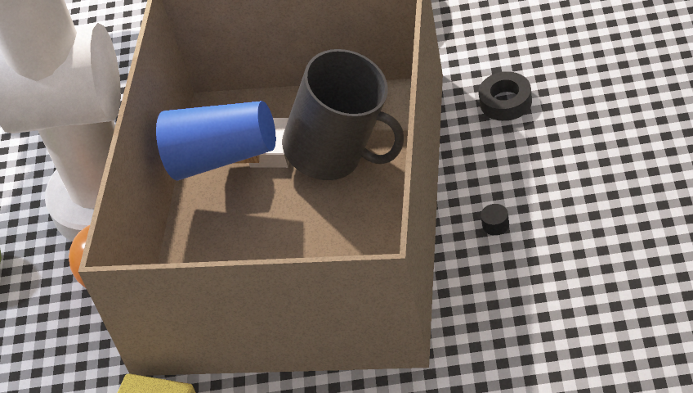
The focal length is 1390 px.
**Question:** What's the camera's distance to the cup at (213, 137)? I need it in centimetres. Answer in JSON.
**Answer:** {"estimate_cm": 142}

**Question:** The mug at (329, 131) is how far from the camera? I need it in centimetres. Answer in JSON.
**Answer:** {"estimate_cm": 143}

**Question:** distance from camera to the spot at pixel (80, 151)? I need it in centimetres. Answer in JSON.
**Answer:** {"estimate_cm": 143}

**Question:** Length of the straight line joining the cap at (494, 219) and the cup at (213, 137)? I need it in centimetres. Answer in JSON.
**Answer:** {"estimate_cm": 30}

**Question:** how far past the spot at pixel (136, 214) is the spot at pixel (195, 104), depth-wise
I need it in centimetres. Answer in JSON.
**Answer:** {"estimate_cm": 21}

